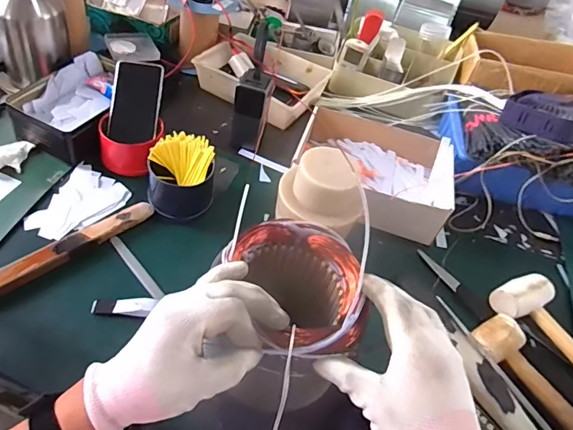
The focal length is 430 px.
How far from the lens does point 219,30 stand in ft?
3.008

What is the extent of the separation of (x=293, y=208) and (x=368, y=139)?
0.315 metres

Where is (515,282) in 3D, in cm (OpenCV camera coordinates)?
(30.8, 9.0, 64.0)

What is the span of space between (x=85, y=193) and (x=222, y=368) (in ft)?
1.406

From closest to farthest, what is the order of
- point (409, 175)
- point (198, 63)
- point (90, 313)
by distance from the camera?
1. point (90, 313)
2. point (409, 175)
3. point (198, 63)

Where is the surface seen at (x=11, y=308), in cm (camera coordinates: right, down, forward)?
(-34.2, 11.6, 50.5)

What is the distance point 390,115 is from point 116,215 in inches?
23.00

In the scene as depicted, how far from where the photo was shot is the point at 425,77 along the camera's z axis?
908 mm

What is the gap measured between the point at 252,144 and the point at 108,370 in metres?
0.524

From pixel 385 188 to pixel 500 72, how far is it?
34.4 centimetres

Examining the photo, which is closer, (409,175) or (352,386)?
(352,386)

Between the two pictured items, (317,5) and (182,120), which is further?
(317,5)

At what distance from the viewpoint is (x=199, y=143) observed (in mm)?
641

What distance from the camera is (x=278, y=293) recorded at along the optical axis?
0.464 metres

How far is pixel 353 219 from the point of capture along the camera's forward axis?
567 mm

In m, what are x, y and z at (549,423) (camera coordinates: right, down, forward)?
(0.292, 0.234, 0.540)

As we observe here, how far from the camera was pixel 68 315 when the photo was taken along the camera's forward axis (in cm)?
51.7

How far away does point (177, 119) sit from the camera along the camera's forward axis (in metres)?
0.801

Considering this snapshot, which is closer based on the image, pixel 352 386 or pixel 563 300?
pixel 352 386

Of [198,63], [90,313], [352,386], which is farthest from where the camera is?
[198,63]

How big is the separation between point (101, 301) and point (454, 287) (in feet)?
1.584

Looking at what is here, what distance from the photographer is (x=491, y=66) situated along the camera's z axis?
85.2 cm

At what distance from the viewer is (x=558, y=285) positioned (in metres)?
0.683
